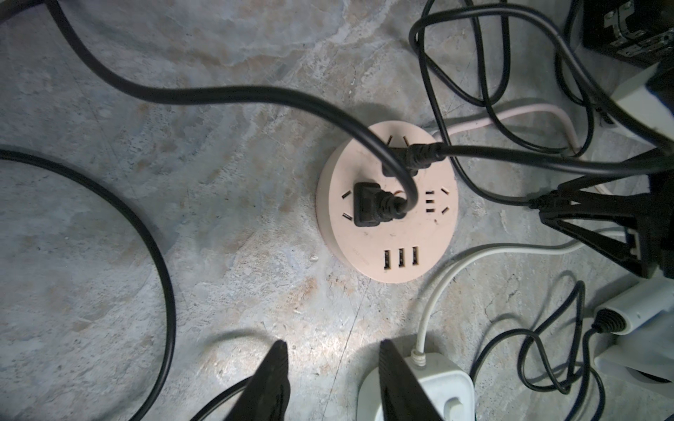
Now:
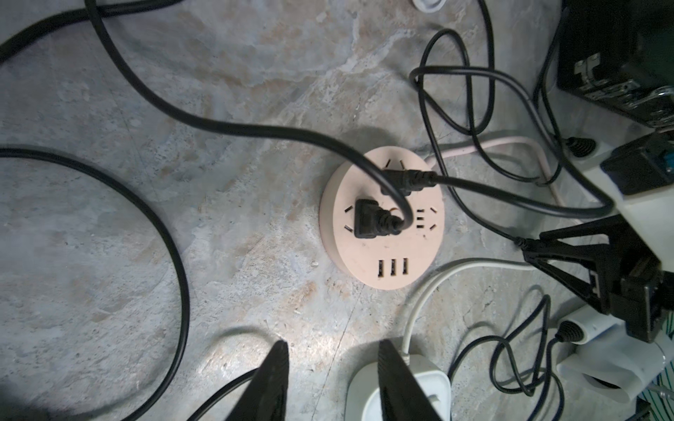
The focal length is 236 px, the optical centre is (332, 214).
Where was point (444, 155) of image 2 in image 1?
[455, 129]
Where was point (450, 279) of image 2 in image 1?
[468, 268]
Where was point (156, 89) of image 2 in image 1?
[126, 75]
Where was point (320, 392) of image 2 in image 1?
[327, 398]
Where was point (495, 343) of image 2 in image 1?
[522, 337]
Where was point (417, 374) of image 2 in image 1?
[435, 374]
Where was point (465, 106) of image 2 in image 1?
[476, 74]
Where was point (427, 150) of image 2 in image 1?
[434, 125]
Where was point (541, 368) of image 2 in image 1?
[577, 363]
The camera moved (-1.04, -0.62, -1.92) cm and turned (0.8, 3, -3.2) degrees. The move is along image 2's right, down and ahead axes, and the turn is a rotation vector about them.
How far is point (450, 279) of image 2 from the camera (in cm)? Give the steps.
In image 1: (468, 268)
Lens distortion: small
Corrected for the turn = (468, 268) rotated by (-0.8, -3, 3.2) degrees = (449, 277)
Parallax in y = 277 - 279 = -2 px, too small to triangulate
Depth: about 25.6 cm
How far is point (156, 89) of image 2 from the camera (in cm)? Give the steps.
In image 1: (126, 75)
Lens distortion: small, but non-square pixels can throw off triangulation
Depth: about 15.1 cm
